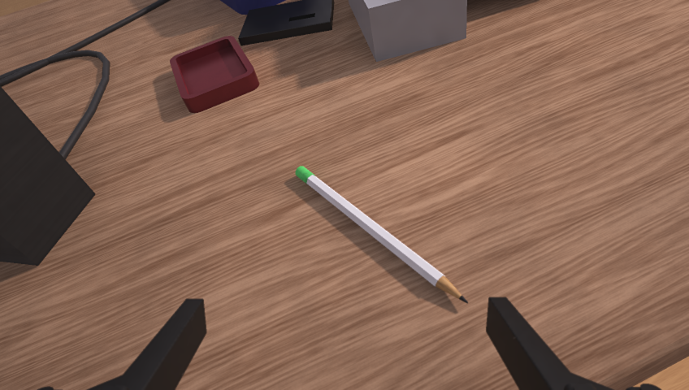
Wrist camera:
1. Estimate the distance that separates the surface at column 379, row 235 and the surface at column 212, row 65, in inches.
9.8 inches
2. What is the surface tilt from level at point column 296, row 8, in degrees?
0°
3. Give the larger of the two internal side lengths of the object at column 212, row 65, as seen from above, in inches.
2.9 inches
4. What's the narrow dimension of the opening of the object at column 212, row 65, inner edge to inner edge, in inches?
2.0 inches
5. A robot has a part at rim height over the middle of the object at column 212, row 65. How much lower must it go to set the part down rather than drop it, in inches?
0.3 inches
